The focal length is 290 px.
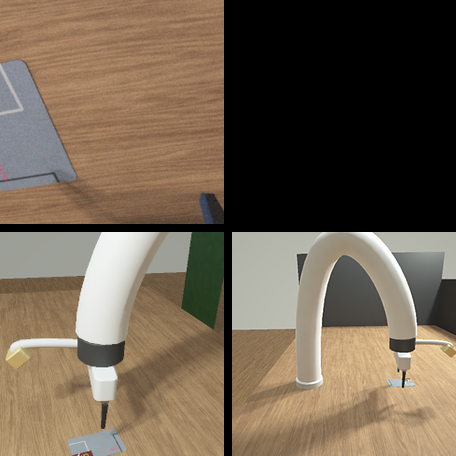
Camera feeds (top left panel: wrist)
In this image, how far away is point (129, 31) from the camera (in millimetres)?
133

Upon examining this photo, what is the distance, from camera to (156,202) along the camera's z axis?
0.664ft

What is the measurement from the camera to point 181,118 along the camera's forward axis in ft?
0.53

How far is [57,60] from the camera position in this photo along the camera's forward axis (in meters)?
0.14

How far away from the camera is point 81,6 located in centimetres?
12.8

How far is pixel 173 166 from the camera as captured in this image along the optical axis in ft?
0.59

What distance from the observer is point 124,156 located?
0.581 ft

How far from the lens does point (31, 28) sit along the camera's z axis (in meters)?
0.13

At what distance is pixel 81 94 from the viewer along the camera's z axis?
15.2 cm
